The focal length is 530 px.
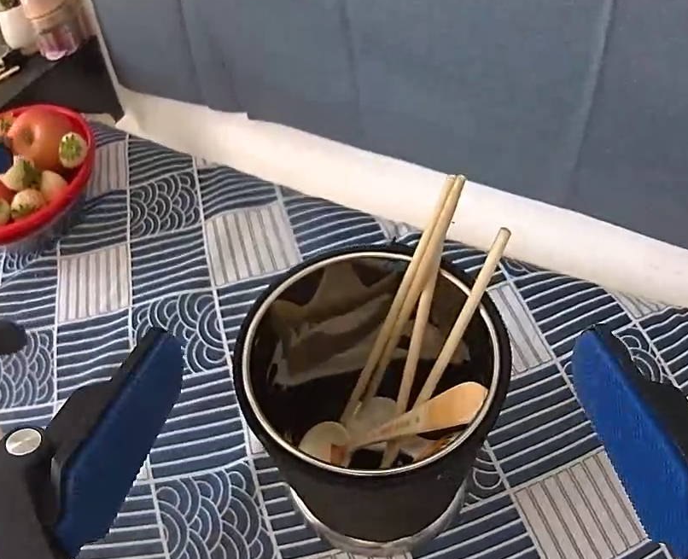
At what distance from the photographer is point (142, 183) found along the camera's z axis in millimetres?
496

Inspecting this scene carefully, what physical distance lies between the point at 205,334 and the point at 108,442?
31.5 centimetres

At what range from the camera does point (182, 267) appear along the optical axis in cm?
43.1

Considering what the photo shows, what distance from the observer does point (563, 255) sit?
410 millimetres

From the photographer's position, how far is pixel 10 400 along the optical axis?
35.9 cm

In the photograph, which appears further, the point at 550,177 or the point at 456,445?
the point at 550,177

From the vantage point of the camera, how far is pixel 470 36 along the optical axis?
341mm

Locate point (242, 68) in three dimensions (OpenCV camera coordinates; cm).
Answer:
(-10.3, -20.7, 48.7)

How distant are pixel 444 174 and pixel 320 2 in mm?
190

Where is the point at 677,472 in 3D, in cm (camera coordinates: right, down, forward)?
(5.3, 3.4, 6.9)

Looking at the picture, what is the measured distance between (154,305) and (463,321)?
28.3 cm

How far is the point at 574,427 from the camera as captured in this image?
32.4 cm

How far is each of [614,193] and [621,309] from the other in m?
0.095

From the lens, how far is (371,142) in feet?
1.574

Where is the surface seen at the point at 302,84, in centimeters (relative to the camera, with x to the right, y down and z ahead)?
(-4.0, -18.0, 46.4)

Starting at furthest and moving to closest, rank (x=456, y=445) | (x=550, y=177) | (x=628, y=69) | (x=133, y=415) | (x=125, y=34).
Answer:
(x=125, y=34), (x=550, y=177), (x=628, y=69), (x=456, y=445), (x=133, y=415)

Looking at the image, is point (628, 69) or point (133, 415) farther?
point (628, 69)

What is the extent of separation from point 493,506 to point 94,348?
315 millimetres

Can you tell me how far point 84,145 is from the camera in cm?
43.0

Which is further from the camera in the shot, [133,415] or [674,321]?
[674,321]

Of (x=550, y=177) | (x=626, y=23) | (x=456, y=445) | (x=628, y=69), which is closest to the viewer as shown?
(x=456, y=445)

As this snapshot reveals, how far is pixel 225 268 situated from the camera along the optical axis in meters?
0.429

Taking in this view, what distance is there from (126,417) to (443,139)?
0.392 meters
